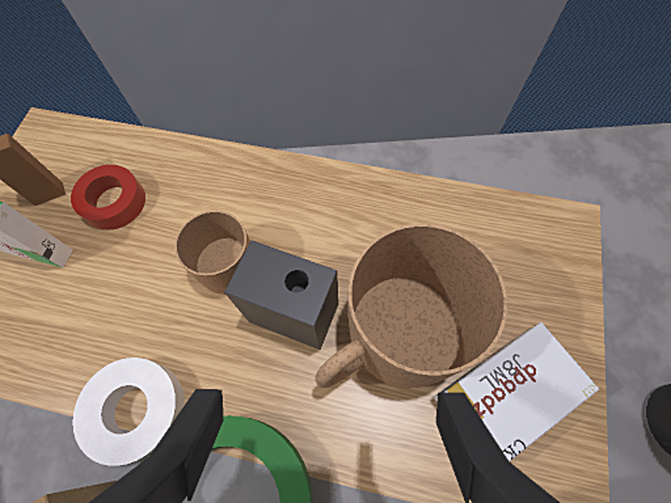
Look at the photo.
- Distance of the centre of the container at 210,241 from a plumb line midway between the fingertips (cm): 15
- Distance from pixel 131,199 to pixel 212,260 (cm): 9
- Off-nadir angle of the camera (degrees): 24
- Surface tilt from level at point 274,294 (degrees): 0
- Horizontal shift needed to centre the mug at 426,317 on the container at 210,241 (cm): 16
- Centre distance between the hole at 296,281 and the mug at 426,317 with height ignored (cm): 8
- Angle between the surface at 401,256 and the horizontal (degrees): 89
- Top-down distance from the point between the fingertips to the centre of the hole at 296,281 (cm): 9
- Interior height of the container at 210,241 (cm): 4
